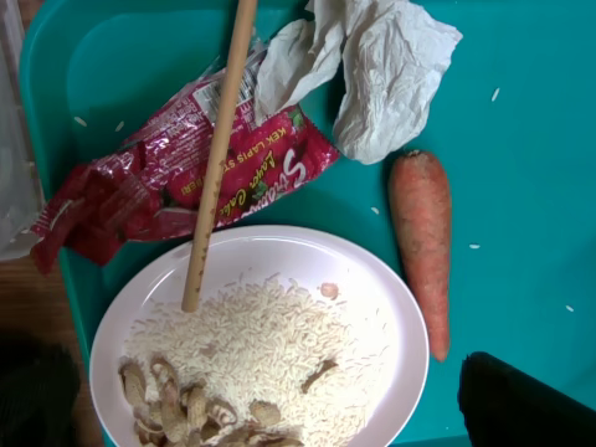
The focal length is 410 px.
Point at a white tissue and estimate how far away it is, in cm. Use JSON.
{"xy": [399, 42], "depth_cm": 13.7}
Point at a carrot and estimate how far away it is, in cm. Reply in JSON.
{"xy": [419, 179], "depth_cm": 18.9}
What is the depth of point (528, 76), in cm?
20.1
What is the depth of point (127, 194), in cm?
17.9
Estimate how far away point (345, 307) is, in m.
0.23
